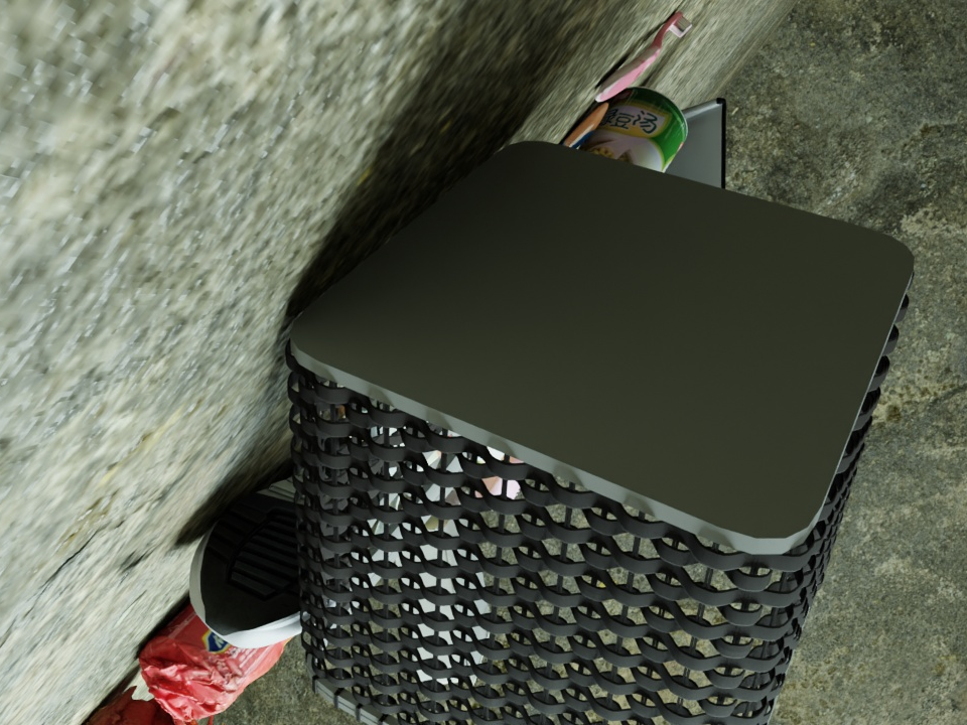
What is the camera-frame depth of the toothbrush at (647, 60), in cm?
67.0
